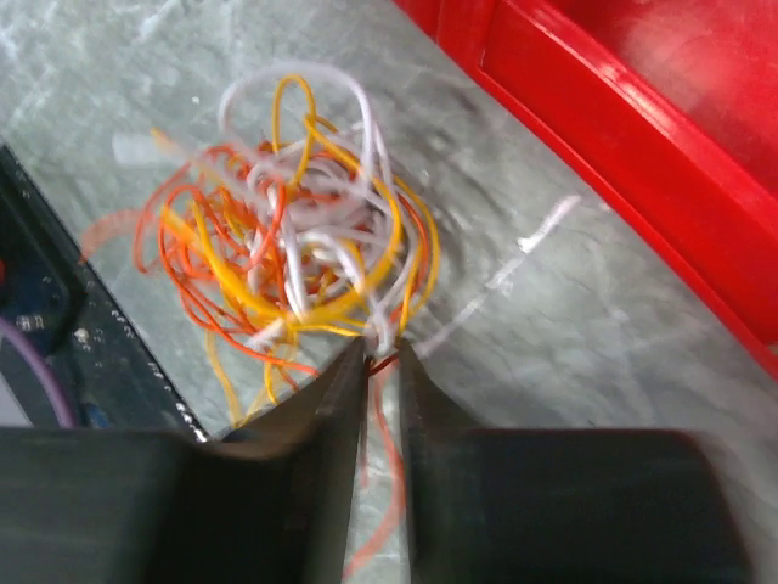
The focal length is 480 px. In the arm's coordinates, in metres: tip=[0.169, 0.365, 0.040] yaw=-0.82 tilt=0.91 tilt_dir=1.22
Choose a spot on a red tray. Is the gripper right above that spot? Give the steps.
Red tray: pixel (652, 94)
Where the gripper would land: (390, 345)
Error right in the picture: about 0.073 m
Error up in the picture: about 0.061 m
Picture right, in the arm's axes = (cos(yaw), sin(yaw)) = (cos(-0.82), sin(-0.82)) = (0.682, -0.731)
Picture up, in the arm's axes = (-sin(yaw), cos(yaw)) = (0.731, 0.682)
Move = error right * picture right + error up * picture up = 0.073 * (0.682, -0.731) + 0.061 * (0.731, 0.682) = (0.094, -0.012) m
Goal = tip + move = (0.169, 0.365) + (0.094, -0.012) = (0.263, 0.353) m
Length of the move = sqrt(0.094^2 + (-0.012)^2) = 0.095 m
Lined up (within 0.02 m)? 0.095 >= 0.02, so no
